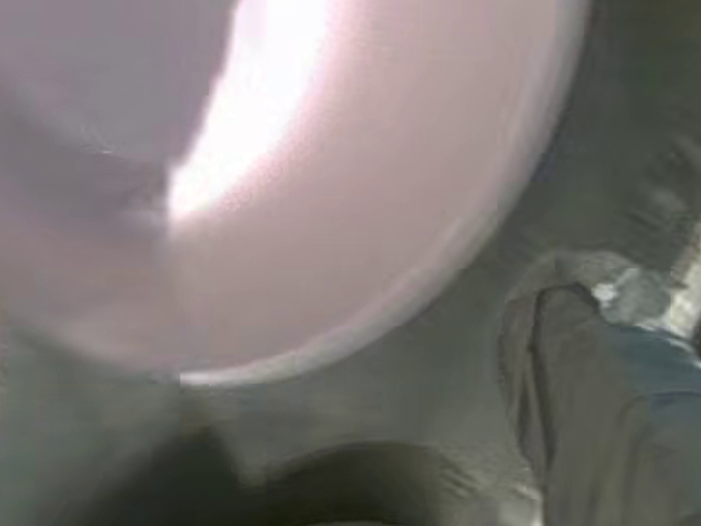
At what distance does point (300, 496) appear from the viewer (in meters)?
0.282

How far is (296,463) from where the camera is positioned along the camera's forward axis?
279mm

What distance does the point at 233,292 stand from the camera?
243 mm

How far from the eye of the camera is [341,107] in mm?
258

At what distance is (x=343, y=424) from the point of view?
11.17 inches

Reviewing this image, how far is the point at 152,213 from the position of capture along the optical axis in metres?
0.240

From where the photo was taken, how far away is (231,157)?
0.817 feet

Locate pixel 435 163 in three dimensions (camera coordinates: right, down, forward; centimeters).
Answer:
(1.6, -2.1, 25.7)

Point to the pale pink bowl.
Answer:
(236, 18)

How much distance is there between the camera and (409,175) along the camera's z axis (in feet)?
0.844
